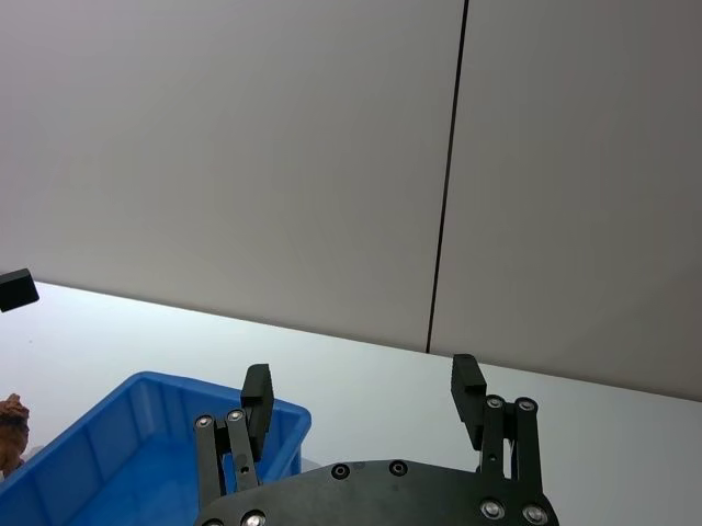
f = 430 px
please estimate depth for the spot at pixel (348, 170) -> 0.519m
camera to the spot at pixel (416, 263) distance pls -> 0.539m
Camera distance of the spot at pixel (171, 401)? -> 0.398m
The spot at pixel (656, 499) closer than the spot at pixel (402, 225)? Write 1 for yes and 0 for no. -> 1
